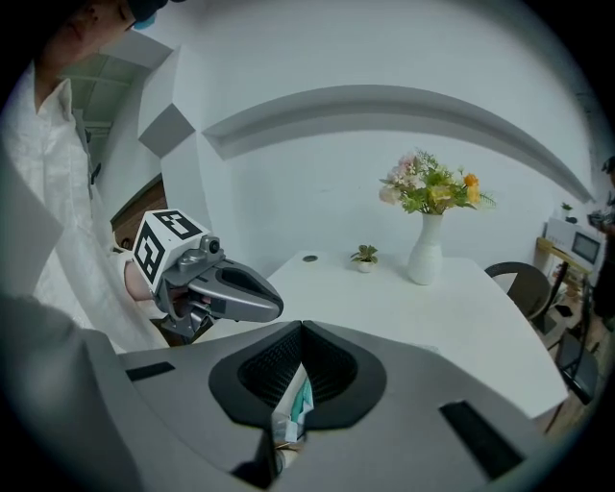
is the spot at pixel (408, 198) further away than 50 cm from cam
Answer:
no
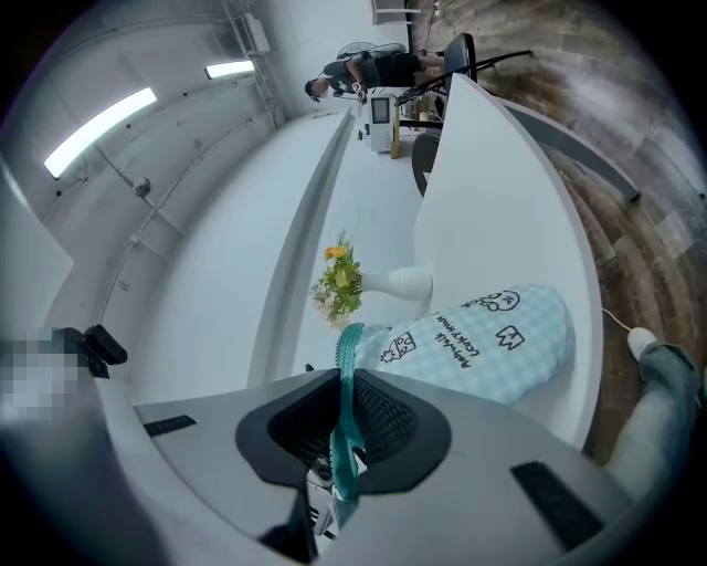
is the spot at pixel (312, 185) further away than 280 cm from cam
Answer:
no
